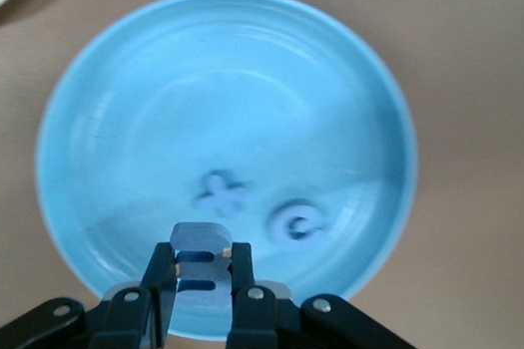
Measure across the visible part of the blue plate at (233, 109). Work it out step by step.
Physical span ≈ 19.5 cm
Edge pixels: (39, 137), (415, 150)
Span in pixels = √((415 − 39)² + (150 − 137)²) = 376 px
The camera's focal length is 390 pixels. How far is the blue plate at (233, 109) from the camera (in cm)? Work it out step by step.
Distance = focal length × physical span / span in pixels = 390 × 19.5 / 376 = 20.2 cm
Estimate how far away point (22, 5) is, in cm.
20.3
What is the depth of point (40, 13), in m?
0.205
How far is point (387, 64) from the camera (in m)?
0.217
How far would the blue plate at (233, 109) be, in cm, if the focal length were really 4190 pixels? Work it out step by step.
Distance = focal length × physical span / span in pixels = 4190 × 19.5 / 376 = 217.3 cm
